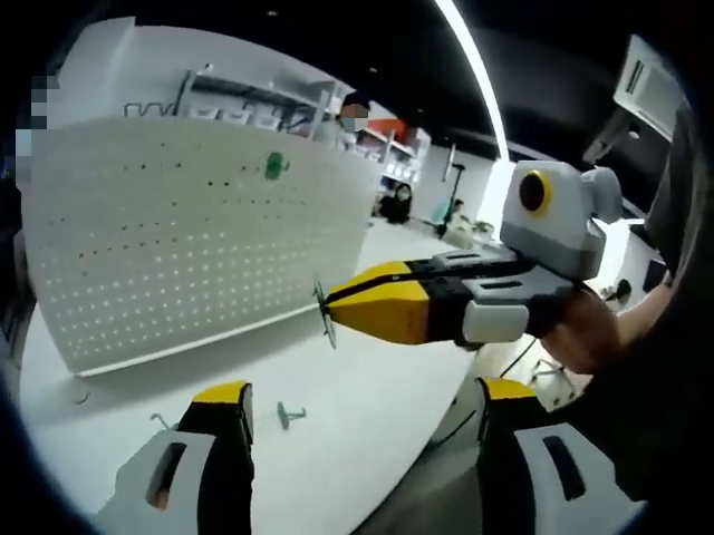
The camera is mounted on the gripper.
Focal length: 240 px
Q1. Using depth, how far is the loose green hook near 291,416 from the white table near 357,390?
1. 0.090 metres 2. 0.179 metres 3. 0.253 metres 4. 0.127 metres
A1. 4

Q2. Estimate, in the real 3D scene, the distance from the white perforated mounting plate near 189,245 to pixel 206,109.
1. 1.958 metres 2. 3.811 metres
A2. 1

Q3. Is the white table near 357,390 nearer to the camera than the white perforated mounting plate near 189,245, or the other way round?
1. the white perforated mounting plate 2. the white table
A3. 1

